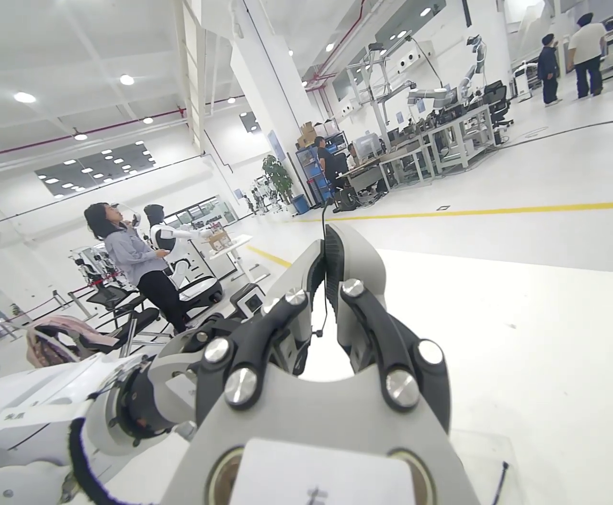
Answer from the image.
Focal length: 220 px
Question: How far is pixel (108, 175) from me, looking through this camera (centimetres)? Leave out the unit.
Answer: 560.1

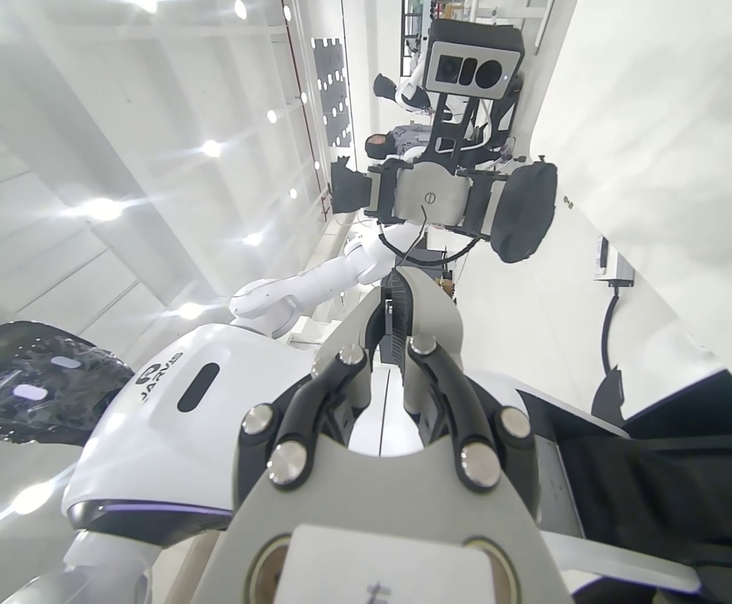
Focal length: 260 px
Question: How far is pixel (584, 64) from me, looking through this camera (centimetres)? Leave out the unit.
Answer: 38.5

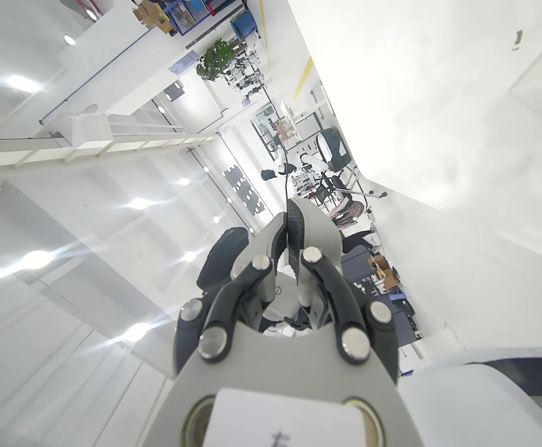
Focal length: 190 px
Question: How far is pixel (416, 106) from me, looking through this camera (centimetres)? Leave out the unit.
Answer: 25.7

